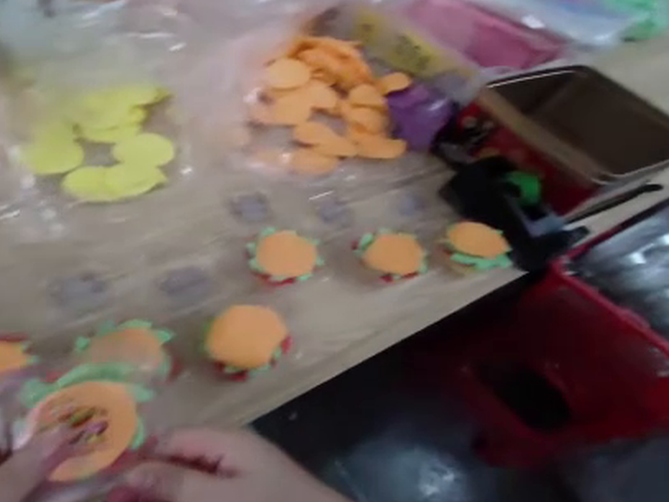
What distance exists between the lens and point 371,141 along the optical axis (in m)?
0.605

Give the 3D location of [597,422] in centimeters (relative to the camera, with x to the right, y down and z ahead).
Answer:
(40.1, 34.6, 87.7)

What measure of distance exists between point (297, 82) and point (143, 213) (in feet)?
0.947

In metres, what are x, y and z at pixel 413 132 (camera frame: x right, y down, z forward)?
(0.098, -0.196, 0.636)

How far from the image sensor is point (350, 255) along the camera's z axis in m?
0.496

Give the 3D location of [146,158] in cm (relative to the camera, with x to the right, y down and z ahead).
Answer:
(-19.4, -12.6, 51.0)

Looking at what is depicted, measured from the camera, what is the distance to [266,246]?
46.7 centimetres

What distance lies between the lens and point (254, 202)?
52.4cm

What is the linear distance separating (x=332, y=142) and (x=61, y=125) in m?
0.295

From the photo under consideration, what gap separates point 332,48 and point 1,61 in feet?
1.253

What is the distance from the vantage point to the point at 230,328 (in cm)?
40.1

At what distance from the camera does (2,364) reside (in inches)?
13.93

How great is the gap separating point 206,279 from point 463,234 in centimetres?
25.8

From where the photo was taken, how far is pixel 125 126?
1.746 ft

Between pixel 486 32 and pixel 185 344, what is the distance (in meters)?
0.565

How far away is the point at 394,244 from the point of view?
49.9cm

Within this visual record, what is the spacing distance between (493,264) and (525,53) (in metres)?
0.375

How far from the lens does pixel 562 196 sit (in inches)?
22.50
